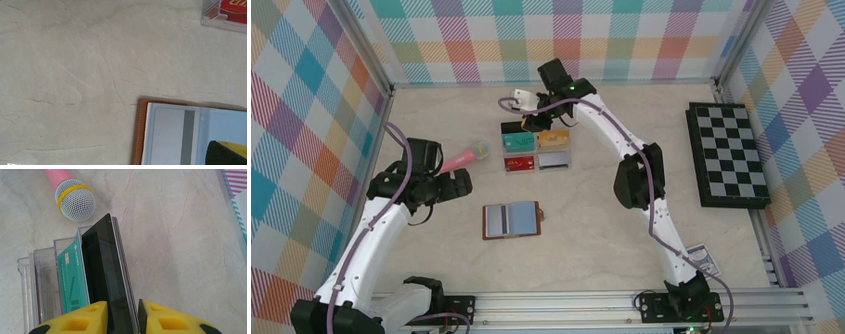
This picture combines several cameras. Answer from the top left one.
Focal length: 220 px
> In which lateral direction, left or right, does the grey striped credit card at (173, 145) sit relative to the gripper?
right
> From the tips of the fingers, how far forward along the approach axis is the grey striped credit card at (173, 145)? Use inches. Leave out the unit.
4.5
